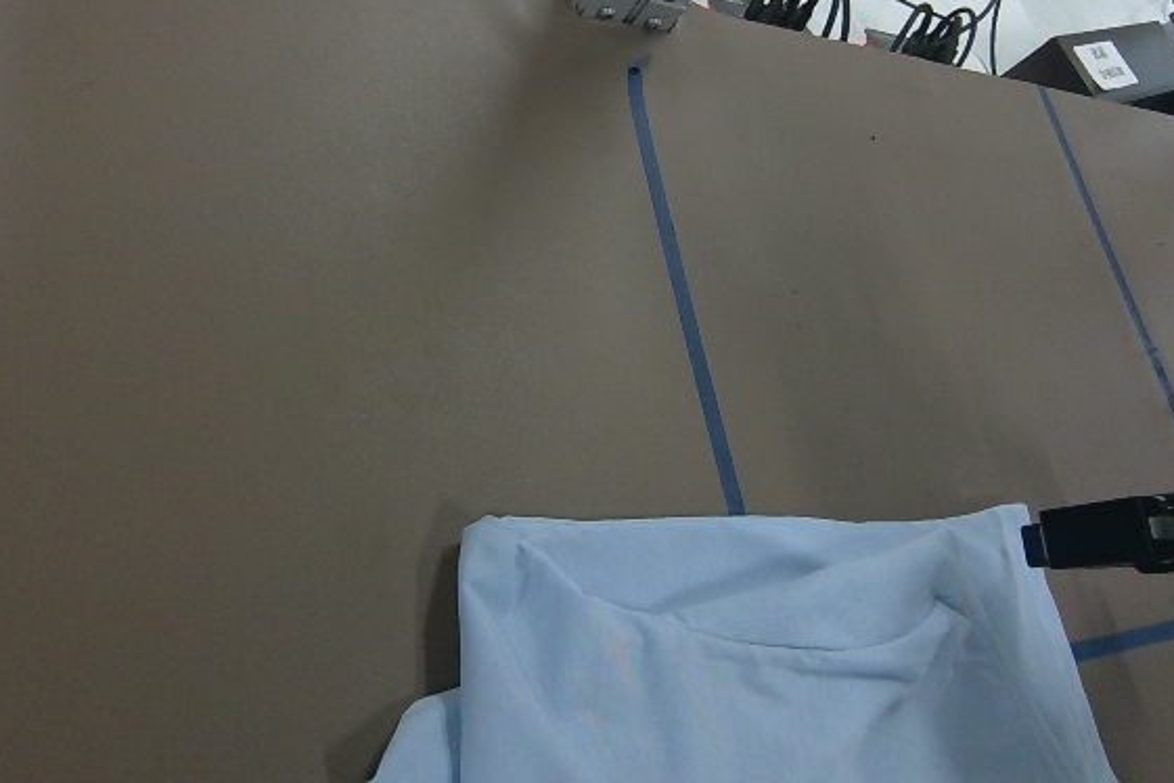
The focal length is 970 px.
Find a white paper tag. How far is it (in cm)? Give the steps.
Location: (1099, 59)
Edge pixels: (1091, 43), (1120, 87)
Size in pixels = √((1120 - 1091)² + (87 - 43)²) = 53 px
True size ≈ 4.9 cm
Distance = focal length × true size / size in pixels = 970 × 4.9 / 53 = 89.7 cm
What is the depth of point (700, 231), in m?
0.52
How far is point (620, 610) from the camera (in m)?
0.40
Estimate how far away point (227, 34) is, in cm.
44.1
